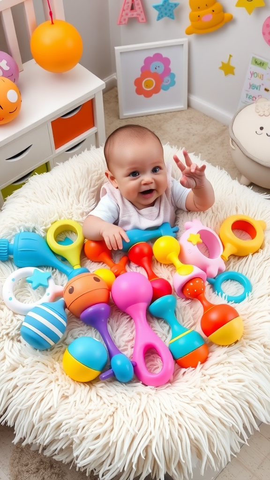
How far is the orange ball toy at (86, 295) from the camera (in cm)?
98.4
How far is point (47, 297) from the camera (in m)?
1.040
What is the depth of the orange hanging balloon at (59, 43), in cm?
131.3
